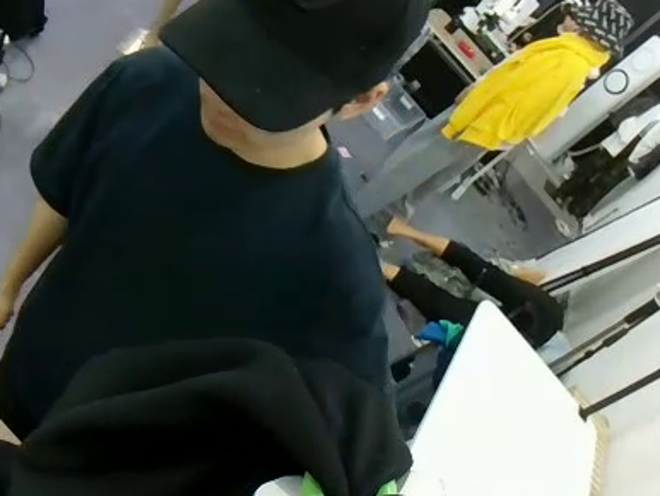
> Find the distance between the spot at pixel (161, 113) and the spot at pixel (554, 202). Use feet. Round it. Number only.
17
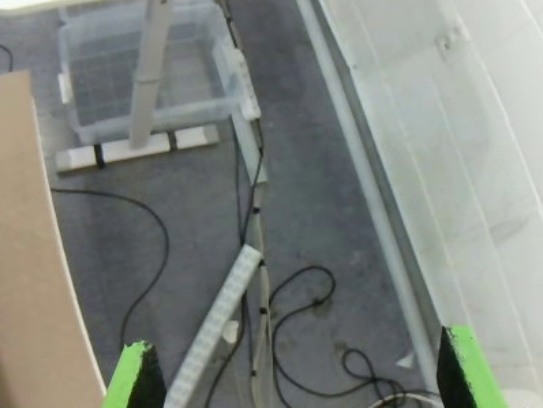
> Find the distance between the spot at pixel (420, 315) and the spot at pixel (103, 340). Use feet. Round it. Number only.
3
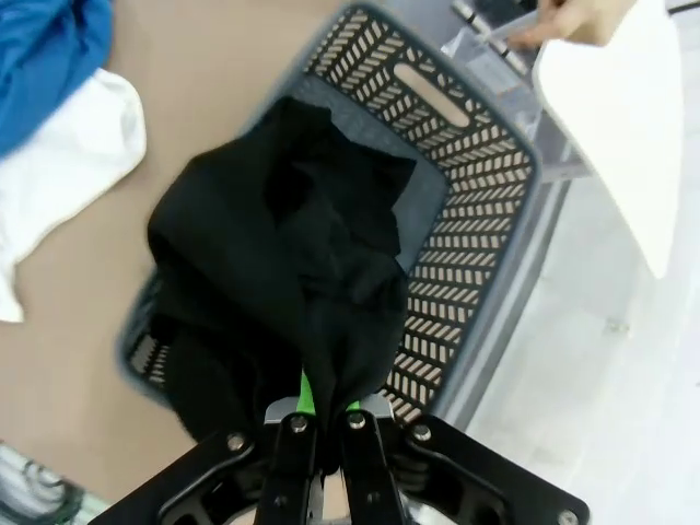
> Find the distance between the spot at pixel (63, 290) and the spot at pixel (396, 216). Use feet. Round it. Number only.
1
